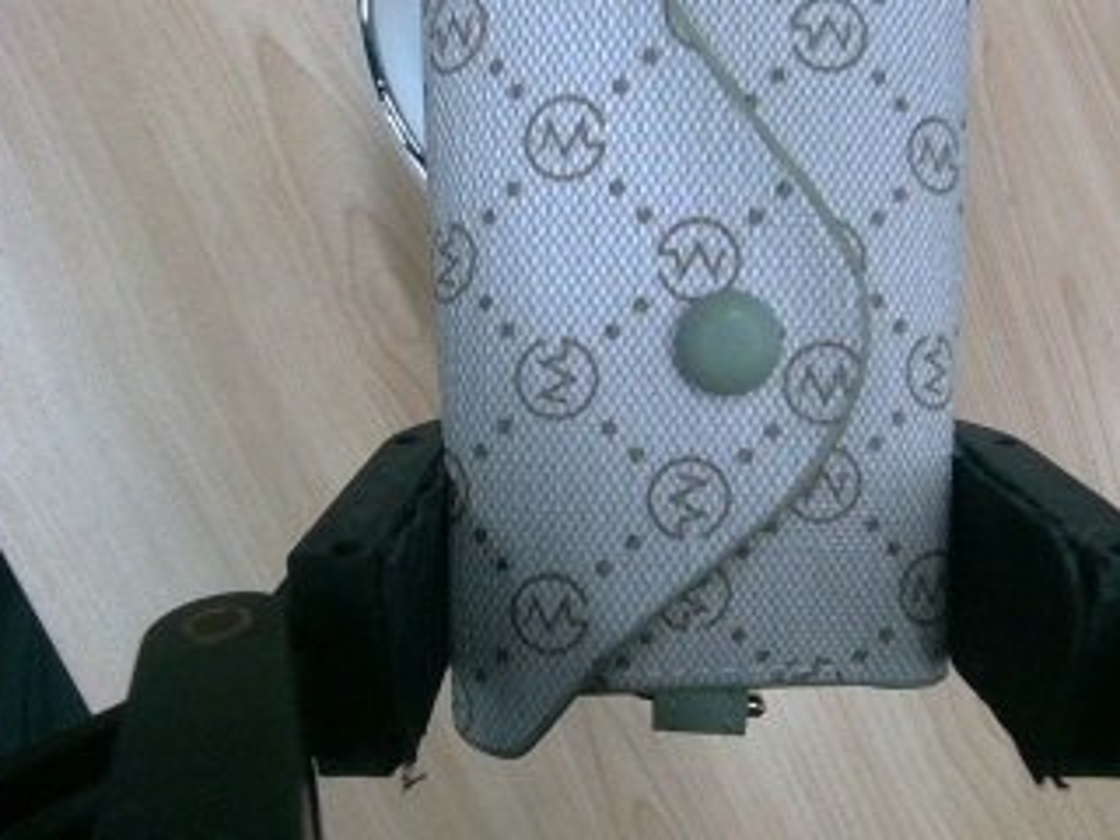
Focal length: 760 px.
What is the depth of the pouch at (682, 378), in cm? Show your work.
Physical span: about 5.5 cm
Endpoints: (442, 378), (950, 378)
Span in the image = 950 - 442 = 508 px
Distance from the camera = focal length * physical span / span in the image = 760 * 5.5 / 508 = 8.2 cm
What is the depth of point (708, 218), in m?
0.077
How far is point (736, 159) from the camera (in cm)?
7.7
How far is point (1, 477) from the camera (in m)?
0.219
